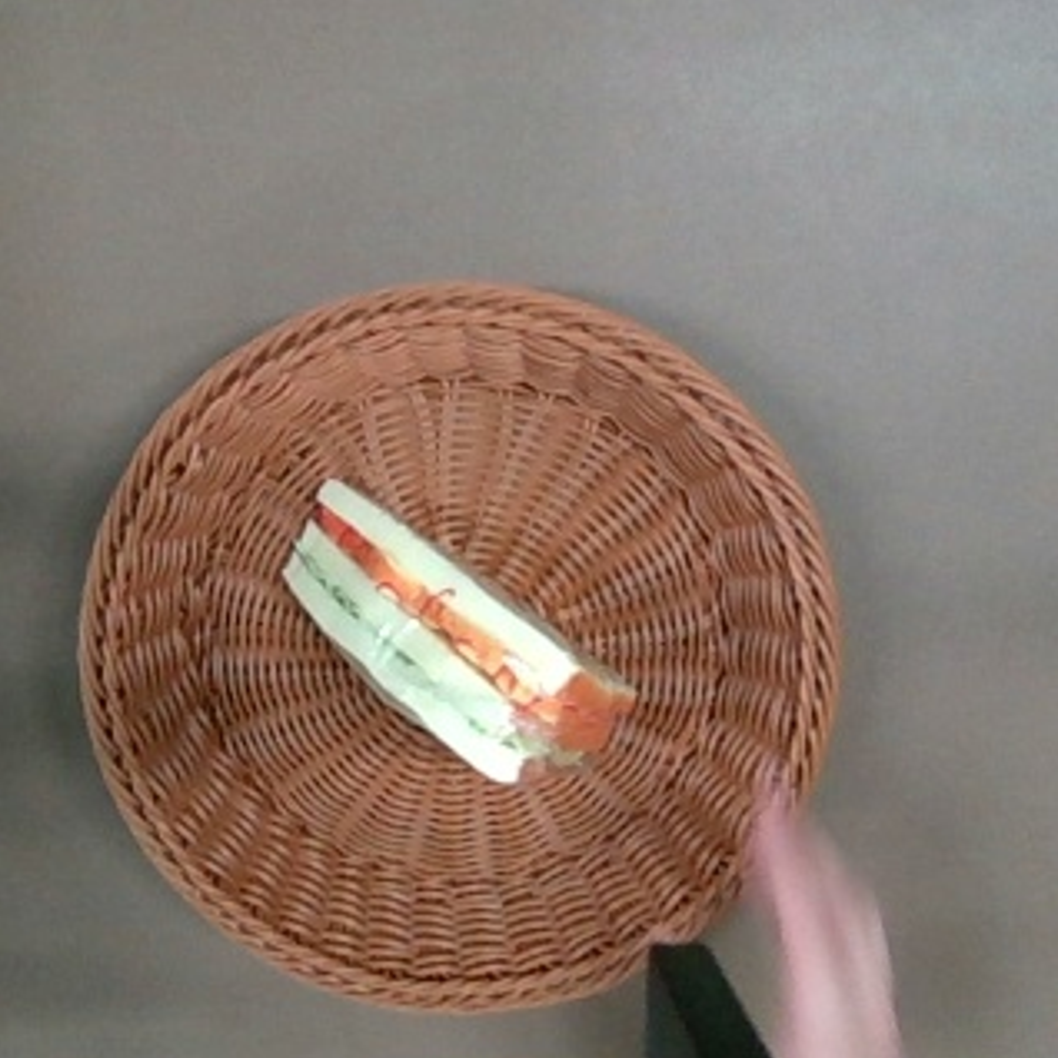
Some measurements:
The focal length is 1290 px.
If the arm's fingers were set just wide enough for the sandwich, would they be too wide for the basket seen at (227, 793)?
no
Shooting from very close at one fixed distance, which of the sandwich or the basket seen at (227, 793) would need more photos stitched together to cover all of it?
the basket
